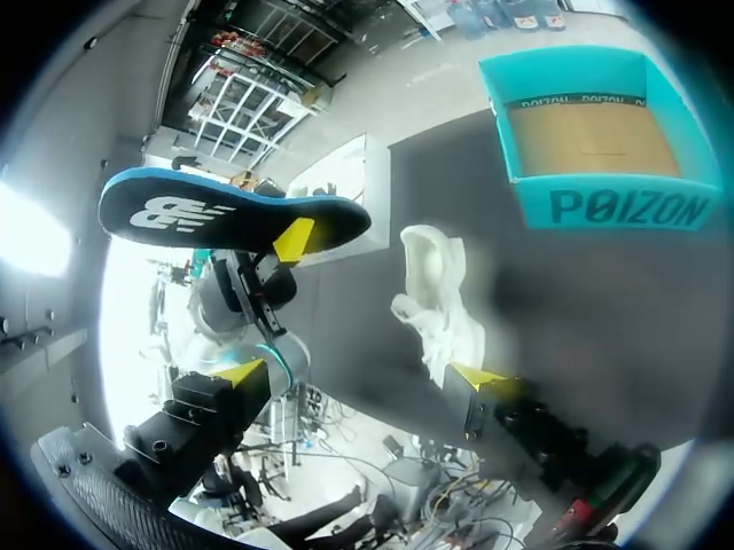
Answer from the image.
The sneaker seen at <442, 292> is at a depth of 33.6 cm.
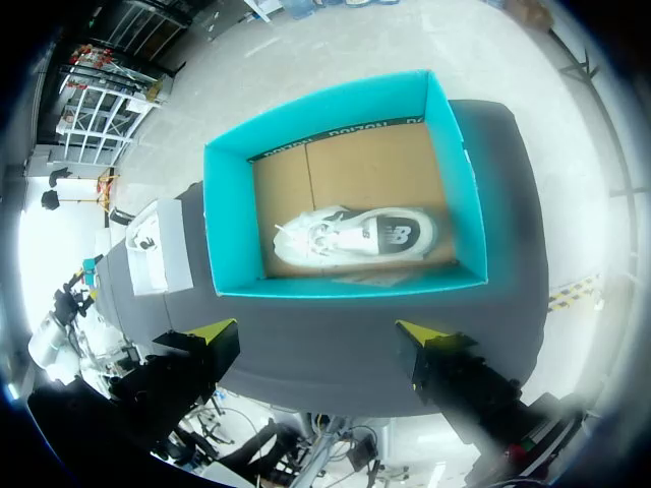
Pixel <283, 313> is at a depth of 47.2 cm.
